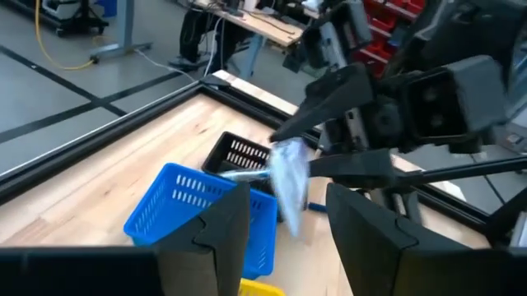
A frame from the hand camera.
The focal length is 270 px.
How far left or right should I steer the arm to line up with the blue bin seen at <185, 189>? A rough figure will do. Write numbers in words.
left by twelve centimetres

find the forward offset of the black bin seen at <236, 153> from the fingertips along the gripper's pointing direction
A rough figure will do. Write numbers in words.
thirty-three centimetres

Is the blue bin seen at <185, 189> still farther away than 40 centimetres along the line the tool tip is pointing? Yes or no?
no

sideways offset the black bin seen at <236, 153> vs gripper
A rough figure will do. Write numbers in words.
left by six centimetres

